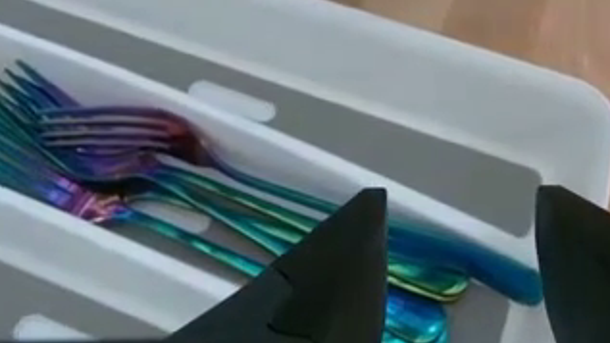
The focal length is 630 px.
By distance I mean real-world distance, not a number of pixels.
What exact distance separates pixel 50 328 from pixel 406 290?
128 millimetres

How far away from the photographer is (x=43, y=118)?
0.890ft

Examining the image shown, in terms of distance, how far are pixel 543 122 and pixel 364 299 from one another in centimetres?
19.4

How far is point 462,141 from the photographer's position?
0.275 metres

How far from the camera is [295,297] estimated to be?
69 mm

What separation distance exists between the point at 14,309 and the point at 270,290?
0.206 meters

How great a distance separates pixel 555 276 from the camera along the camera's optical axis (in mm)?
91

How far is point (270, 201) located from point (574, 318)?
17.7cm

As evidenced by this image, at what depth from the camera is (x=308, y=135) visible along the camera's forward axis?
0.282 m

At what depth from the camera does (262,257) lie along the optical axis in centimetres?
25.1

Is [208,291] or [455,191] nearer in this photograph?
[208,291]

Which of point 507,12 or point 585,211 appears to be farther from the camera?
point 507,12

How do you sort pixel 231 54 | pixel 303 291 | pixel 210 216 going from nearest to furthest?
1. pixel 303 291
2. pixel 210 216
3. pixel 231 54

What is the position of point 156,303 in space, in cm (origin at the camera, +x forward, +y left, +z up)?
(23.7, 5.1, -4.6)

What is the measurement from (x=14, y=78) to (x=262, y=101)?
100 millimetres

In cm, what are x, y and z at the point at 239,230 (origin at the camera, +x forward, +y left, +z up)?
(25.4, 2.4, -2.2)

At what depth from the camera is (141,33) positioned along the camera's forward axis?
1.036ft

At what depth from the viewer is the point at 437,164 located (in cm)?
27.0

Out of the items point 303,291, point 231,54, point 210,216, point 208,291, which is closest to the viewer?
point 303,291

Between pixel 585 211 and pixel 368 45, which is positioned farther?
pixel 368 45

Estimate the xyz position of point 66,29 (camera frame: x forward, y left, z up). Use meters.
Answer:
(0.319, 0.114, 0.069)

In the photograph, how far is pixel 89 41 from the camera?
315mm

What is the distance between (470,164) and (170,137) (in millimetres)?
126
